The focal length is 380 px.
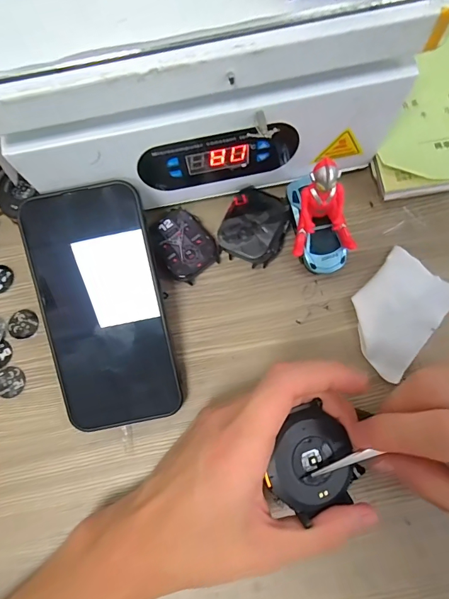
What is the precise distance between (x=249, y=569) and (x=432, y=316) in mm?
190

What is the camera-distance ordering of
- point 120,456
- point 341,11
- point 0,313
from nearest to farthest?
point 341,11
point 120,456
point 0,313

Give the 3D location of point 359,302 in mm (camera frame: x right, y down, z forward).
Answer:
(91, 2, 254)

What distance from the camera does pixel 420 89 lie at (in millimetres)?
268

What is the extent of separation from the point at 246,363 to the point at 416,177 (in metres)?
0.17

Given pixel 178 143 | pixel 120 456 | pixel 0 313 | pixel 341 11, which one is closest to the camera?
pixel 341 11

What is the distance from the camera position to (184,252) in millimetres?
263

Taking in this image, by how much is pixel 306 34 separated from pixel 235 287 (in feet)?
0.49

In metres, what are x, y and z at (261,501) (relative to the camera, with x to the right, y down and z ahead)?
(0.018, 0.097, 0.180)

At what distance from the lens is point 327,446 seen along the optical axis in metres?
0.19

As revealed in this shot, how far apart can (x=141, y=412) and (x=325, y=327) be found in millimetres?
134

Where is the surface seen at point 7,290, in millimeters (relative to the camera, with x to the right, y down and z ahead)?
(-157, -7, 277)

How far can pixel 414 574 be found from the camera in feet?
0.73

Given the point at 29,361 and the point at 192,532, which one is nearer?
the point at 192,532

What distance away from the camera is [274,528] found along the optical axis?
178 mm

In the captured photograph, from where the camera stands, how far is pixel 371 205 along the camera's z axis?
0.28 m

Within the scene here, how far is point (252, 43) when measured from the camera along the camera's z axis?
164mm

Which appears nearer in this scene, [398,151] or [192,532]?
[192,532]

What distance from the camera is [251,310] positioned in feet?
0.87

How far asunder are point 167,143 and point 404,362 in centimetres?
19.9

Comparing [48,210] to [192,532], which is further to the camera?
[48,210]

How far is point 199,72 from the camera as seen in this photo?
0.17m

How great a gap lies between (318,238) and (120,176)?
13.4cm
